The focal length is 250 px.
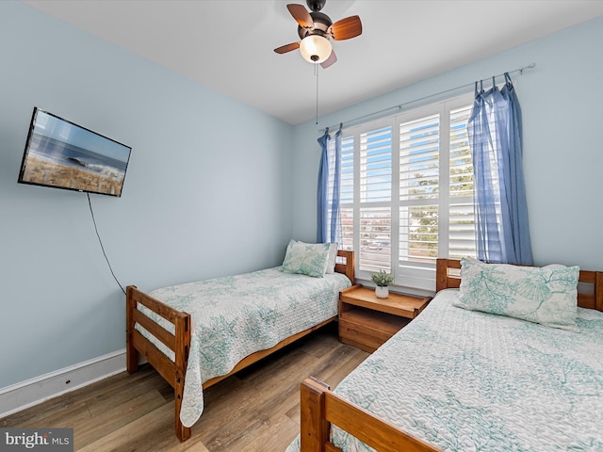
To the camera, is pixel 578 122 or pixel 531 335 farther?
pixel 578 122

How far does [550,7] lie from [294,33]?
5.76ft

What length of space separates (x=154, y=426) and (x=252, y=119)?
310cm

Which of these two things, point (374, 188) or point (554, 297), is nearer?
point (554, 297)

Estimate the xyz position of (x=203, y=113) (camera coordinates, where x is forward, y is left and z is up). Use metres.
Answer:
(2.73, 1.05, 1.22)

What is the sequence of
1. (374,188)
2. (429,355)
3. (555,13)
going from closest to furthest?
(429,355) → (555,13) → (374,188)

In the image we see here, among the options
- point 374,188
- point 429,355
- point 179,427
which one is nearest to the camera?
point 429,355

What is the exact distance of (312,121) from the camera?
140 inches

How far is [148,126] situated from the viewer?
231 centimetres

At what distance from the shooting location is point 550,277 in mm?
1658

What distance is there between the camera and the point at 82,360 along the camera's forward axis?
196 cm

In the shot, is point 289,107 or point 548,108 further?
point 289,107

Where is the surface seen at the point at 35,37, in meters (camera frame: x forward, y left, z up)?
(1.76, 1.85, 1.31)

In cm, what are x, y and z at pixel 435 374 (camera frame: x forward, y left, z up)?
(107, -57, -63)

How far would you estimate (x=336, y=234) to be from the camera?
3.21 m

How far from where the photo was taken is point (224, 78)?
2586 mm

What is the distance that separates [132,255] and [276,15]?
7.27 feet

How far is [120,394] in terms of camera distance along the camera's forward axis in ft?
6.09

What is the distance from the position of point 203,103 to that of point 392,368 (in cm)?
291

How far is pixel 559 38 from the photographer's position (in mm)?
1934

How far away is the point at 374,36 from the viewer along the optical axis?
1.97 metres

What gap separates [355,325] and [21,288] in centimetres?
265

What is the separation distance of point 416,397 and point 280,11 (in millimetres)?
2331
